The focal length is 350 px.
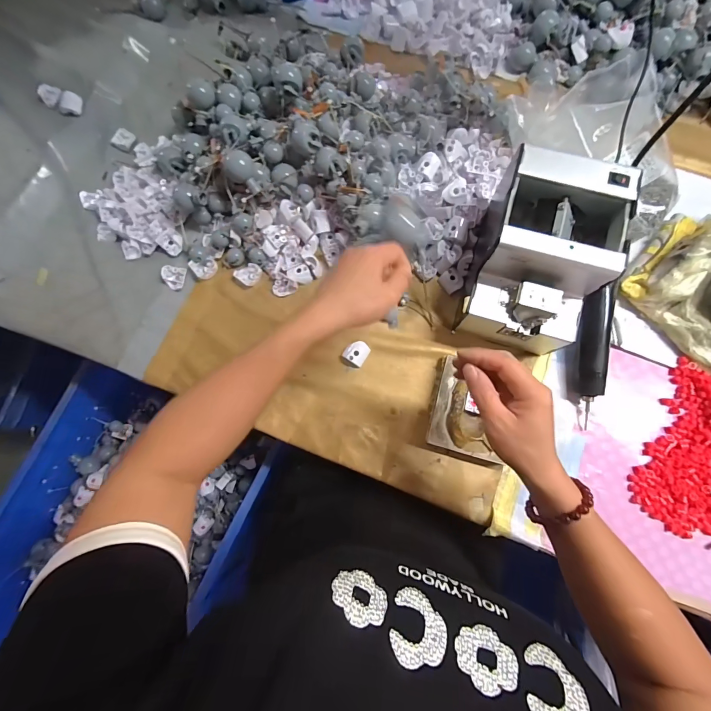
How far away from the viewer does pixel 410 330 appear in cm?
48.1

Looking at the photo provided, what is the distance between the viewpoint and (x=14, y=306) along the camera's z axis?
52.2cm

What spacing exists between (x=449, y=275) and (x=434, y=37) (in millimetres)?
451

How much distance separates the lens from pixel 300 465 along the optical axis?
51.2cm

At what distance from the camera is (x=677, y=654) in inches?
10.14

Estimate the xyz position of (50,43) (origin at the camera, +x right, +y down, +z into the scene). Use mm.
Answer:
(-596, -610, 674)

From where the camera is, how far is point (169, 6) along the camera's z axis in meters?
0.672

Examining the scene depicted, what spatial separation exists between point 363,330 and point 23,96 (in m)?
0.753

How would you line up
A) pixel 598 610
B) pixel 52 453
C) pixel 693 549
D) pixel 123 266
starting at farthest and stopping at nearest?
pixel 52 453 > pixel 123 266 > pixel 693 549 > pixel 598 610

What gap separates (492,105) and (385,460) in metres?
0.530

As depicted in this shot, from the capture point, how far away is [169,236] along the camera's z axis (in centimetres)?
51.4

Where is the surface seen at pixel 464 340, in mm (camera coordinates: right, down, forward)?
(147, -21, 466)

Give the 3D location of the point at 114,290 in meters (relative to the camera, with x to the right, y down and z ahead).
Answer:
(-0.356, -0.097, 0.511)

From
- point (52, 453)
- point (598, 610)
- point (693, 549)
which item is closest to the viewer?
point (598, 610)

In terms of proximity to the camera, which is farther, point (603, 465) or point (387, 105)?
point (387, 105)

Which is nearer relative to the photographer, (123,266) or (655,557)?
(655,557)

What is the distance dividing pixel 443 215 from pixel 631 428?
376 millimetres

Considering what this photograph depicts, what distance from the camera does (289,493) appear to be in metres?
0.501

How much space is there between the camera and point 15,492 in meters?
0.641

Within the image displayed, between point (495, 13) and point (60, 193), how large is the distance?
78.7cm

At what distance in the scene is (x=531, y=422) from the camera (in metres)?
0.273

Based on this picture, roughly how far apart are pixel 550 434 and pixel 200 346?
0.440 m
